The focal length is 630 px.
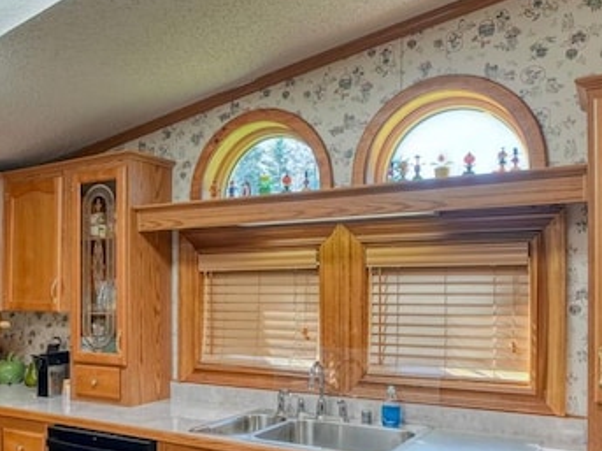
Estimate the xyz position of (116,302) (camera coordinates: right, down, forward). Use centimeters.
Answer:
(-94, 40, 319)

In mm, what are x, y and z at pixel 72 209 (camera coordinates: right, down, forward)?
(-1231, -83, 3387)

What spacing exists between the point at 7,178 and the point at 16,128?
51 centimetres

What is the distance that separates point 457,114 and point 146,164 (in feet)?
5.12

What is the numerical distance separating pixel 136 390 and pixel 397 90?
75.3 inches

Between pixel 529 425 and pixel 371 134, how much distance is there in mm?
1378

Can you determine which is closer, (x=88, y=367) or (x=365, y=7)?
(x=365, y=7)

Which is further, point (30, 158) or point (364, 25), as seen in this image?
point (30, 158)

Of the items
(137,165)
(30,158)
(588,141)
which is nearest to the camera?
(588,141)

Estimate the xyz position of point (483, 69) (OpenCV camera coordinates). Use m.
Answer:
(0.74, -0.64, 2.66)

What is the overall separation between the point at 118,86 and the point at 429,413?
2035 mm

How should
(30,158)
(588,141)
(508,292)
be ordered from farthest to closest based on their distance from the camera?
1. (30,158)
2. (508,292)
3. (588,141)

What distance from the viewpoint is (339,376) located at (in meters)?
2.86

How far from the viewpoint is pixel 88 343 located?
3.29 m

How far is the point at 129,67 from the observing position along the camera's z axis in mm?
2805

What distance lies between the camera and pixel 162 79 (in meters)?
2.98

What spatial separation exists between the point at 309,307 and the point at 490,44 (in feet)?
4.57

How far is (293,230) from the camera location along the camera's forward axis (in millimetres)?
3023

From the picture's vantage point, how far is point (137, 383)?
3.13 meters

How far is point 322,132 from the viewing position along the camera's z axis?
303 cm

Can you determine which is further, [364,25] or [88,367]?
[88,367]

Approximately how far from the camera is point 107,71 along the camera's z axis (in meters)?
2.80

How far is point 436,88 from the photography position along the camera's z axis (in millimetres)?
2752
